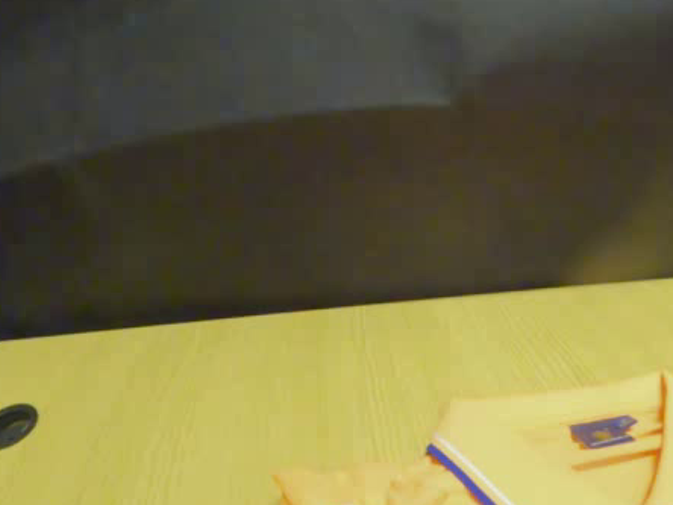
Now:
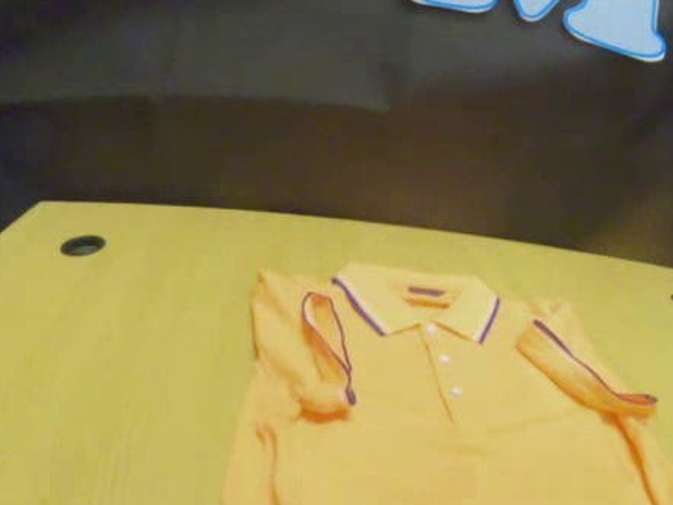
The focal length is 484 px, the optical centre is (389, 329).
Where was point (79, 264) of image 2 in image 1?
[3, 460]
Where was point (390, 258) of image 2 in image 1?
[512, 370]
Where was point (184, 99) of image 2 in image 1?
[108, 153]
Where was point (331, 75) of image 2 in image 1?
[335, 61]
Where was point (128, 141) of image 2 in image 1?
[49, 237]
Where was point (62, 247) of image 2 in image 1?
out of view
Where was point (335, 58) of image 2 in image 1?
[335, 33]
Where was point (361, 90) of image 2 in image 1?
[394, 77]
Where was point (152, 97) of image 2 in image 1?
[63, 162]
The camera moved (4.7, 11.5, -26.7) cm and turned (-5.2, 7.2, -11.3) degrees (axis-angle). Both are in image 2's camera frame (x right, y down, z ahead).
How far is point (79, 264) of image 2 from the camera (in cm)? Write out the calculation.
Match in image 1: (3, 460)
Lens distortion: too large to triangulate
Depth ≈ 48.3 cm
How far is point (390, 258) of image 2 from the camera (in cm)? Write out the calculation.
Match in image 1: (512, 370)
Lens distortion: too large to triangulate
Depth ≈ 61.3 cm
